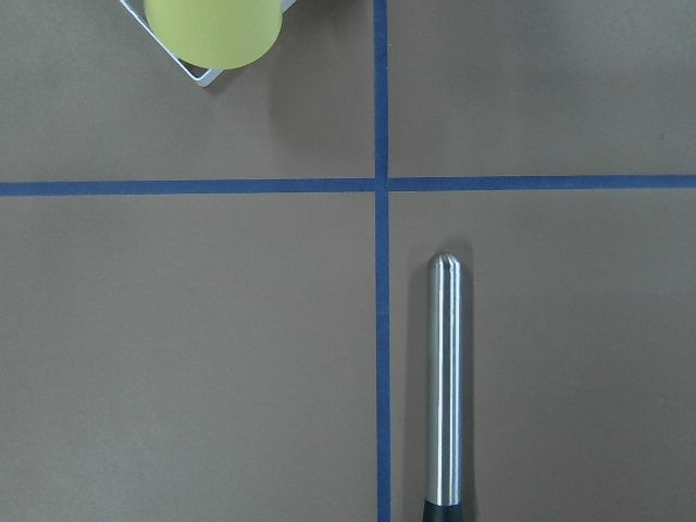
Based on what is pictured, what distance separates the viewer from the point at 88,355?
0.37 m

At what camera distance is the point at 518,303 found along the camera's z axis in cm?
36.8

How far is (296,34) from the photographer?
1.196 feet

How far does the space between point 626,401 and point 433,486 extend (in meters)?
0.15

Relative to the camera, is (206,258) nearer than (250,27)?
No

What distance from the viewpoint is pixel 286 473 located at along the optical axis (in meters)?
0.37

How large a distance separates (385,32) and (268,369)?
25.9 centimetres

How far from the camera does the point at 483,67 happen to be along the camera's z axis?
0.36 m

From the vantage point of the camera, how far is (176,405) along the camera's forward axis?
369 millimetres

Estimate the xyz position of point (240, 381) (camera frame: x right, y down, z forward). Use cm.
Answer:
(-7.8, 8.5, 36.9)

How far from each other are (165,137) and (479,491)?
34.4cm

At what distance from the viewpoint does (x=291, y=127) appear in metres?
0.37

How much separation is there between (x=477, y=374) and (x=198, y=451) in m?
0.21

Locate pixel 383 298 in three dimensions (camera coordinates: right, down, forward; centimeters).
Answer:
(2.5, 2.5, 36.8)

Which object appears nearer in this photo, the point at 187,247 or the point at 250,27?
the point at 250,27

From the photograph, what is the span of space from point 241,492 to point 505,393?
0.20 m

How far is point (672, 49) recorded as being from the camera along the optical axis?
0.36m

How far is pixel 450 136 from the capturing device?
1.202 ft

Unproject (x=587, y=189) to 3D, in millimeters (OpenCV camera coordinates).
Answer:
(174, -54, 367)

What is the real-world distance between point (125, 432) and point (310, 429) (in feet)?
0.44
